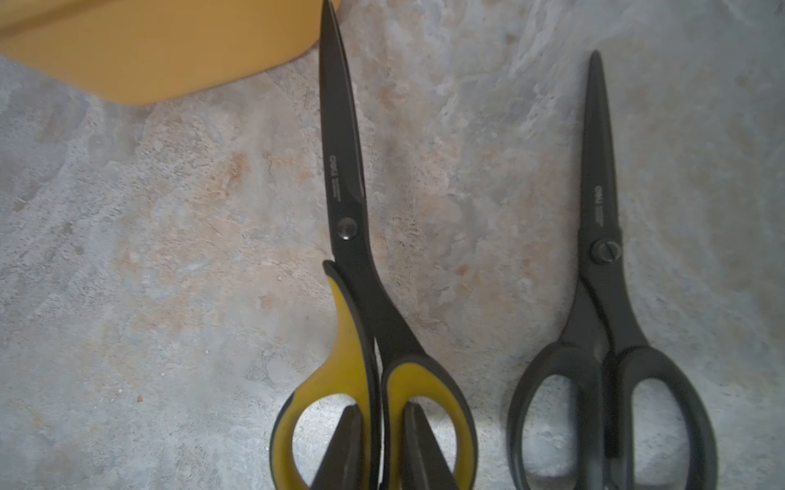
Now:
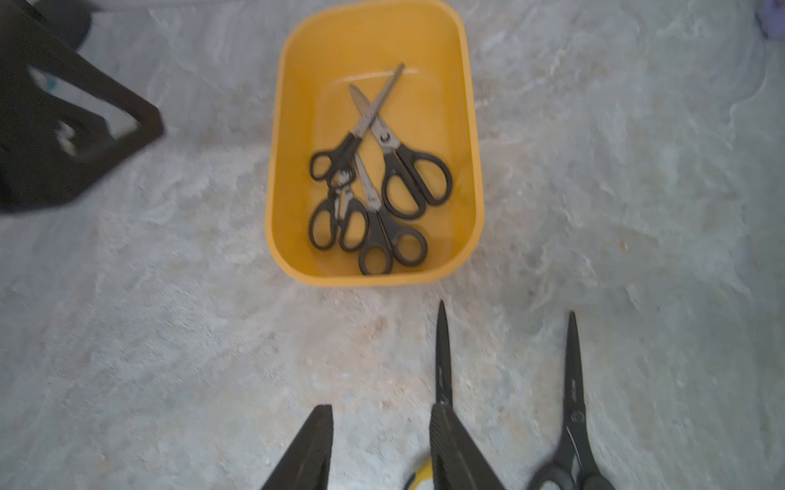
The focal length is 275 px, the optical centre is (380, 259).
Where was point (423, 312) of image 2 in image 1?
[308, 127]
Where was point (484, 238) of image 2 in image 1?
out of view
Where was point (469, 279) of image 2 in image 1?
[387, 41]
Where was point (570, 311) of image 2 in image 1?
[593, 51]
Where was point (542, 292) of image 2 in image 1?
[535, 31]
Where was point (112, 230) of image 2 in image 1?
out of view
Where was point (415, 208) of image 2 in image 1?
out of view
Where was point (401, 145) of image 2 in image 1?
out of view
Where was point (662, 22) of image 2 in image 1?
out of view
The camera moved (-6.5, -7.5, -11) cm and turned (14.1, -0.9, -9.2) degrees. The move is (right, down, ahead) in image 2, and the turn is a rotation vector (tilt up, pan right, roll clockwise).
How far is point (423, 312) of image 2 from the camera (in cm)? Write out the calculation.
Match in image 1: (308, 127)
Lens distortion: small, but non-square pixels can throw off triangulation
Estimated depth ≈ 25.2 cm
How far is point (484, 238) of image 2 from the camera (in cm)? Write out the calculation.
Match in image 1: out of view, so can't triangulate
Estimated depth ≈ 26.0 cm
